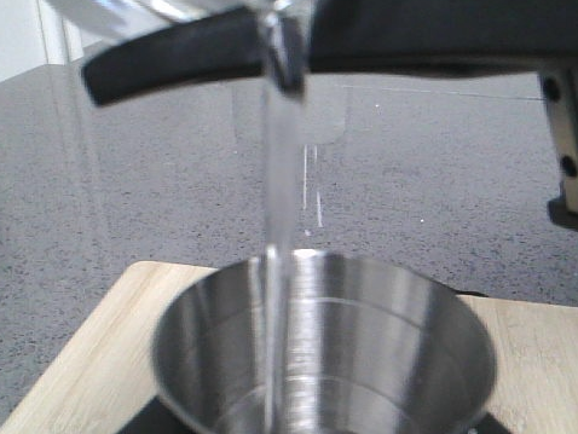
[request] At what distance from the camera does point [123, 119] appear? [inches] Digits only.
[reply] 23.3
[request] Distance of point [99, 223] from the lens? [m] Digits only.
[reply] 0.405
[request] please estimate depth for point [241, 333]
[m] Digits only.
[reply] 0.128
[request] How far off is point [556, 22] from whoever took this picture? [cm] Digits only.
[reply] 7.7
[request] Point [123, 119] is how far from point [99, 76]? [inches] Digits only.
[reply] 21.0
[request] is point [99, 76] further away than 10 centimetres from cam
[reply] no
